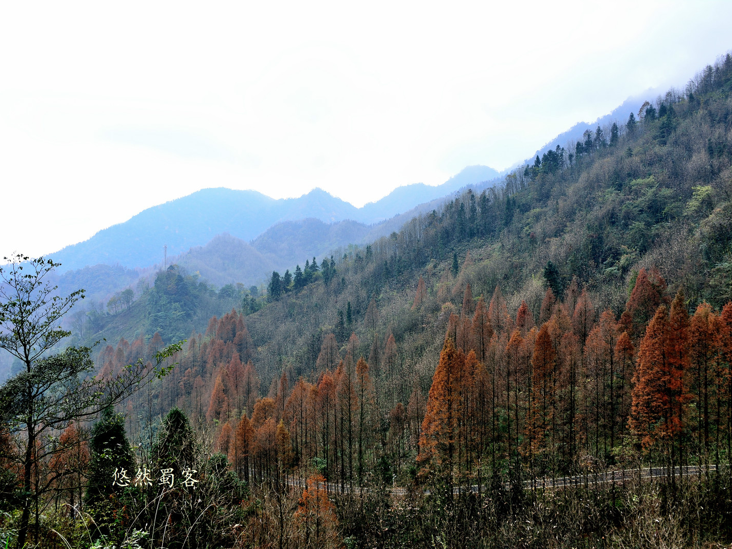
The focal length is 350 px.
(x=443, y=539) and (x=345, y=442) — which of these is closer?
(x=443, y=539)

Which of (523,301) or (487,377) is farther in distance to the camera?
(523,301)

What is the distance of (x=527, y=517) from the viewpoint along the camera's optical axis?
860 inches

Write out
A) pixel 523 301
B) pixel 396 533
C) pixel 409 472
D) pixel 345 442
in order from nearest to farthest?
pixel 396 533
pixel 409 472
pixel 345 442
pixel 523 301

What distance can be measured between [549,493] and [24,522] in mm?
30456

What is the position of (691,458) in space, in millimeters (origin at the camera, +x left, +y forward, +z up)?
(-27527, 28454, -15573)

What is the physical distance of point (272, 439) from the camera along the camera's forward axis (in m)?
39.3

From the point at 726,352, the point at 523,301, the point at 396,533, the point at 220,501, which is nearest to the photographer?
the point at 220,501

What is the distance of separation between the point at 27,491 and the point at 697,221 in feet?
299

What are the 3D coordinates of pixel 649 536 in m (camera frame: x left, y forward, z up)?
(-12.48, 14.83, -11.54)

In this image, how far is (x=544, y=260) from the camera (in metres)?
76.9

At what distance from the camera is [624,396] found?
33217 millimetres

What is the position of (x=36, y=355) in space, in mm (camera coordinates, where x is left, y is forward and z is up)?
(10647, 11719, -2653)

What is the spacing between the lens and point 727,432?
2743 centimetres

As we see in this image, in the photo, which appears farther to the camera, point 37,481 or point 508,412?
point 508,412

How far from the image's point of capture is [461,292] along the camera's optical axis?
78.3m

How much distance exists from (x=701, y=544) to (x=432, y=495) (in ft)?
54.0

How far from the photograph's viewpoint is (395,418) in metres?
43.1

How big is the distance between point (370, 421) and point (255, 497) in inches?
682

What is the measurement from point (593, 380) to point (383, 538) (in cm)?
2540

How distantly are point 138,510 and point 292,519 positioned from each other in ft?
38.8

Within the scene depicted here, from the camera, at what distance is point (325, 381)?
42.1m

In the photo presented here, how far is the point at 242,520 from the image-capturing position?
20107 mm
